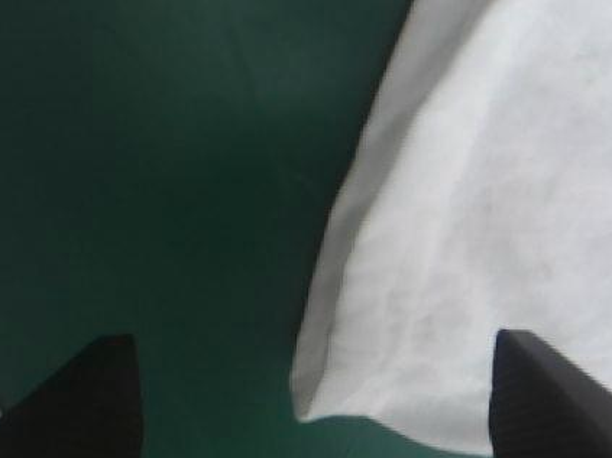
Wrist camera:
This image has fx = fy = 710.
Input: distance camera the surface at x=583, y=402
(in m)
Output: 0.094 m
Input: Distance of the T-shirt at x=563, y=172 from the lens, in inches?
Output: 5.6 in
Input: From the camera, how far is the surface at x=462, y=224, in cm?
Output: 14.4 cm
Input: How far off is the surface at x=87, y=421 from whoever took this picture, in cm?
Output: 9.8 cm
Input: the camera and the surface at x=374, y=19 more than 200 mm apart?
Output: no
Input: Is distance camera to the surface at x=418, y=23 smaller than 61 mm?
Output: no
